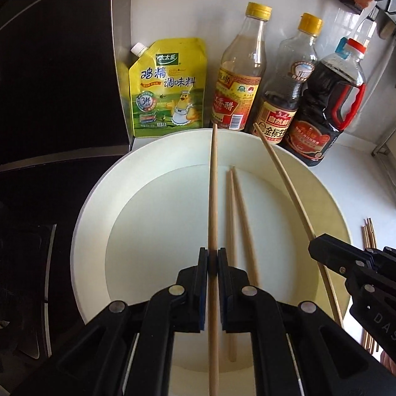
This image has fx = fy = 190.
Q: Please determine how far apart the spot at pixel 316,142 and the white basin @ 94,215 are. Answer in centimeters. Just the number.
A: 34.1
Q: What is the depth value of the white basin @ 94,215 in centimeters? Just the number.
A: 17.3
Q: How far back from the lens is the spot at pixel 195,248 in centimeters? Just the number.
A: 20.6
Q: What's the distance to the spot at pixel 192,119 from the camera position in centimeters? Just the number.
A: 31.3
